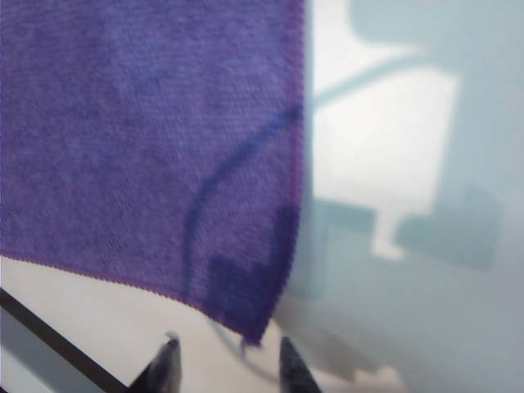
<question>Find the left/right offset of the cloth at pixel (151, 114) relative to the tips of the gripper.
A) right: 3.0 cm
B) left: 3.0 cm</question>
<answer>B</answer>
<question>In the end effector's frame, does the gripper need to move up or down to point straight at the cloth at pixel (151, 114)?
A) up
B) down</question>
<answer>A</answer>
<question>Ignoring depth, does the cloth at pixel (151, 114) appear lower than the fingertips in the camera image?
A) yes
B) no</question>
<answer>B</answer>
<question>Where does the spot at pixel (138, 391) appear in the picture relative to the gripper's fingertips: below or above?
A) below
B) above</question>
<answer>A</answer>
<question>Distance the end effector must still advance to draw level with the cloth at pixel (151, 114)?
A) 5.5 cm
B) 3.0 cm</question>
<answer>A</answer>
